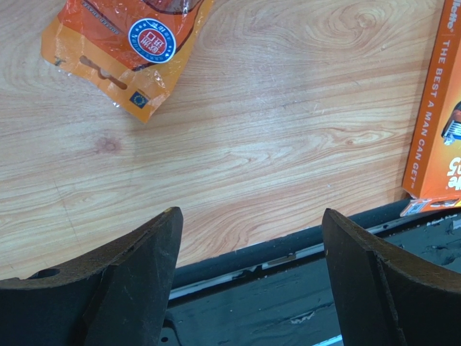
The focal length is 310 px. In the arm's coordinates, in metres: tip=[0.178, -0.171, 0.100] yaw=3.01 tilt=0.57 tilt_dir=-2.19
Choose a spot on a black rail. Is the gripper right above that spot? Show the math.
Black rail: pixel (287, 302)
Spot straight below the gripper: (216, 156)
Offset right in the image ≈ 0.067 m
Offset up in the image ≈ -0.161 m
Image right, in the arm's axes = (cos(yaw), sin(yaw)) = (cos(3.01), sin(3.01)) = (-0.991, 0.131)
Image up, in the arm's axes = (-sin(yaw), cos(yaw)) = (-0.131, -0.991)
Move = offset right × image right + offset up × image up = 0.067 × (-0.991, 0.131) + (-0.161) × (-0.131, -0.991) = (-0.045, 0.168) m
Target = tip + move = (0.178, -0.171) + (-0.045, 0.168) = (0.133, -0.003) m
Distance to move = √((-0.045)² + 0.168²) = 0.174 m
Lined up (within 0.02 m)? 0.174 ≥ 0.02, so no
